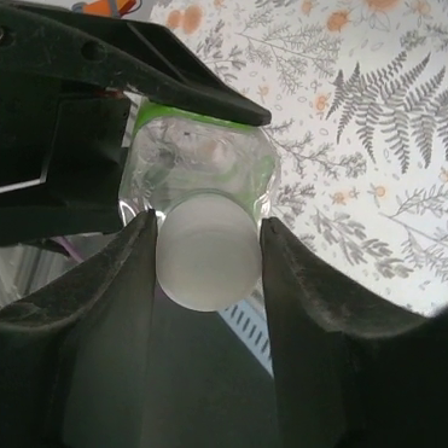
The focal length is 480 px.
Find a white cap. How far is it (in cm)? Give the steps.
Position in the image: (209, 254)
Edge pixels: (208, 193), (208, 310)
Apparent size = 310 - 193 = 117 px
Actual size ≈ 3.5 cm
Depth = focal length × actual size / apparent size = 480 × 3.5 / 117 = 14.4 cm
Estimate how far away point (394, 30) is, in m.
0.421
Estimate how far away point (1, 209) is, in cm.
19.0
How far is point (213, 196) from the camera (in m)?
0.144
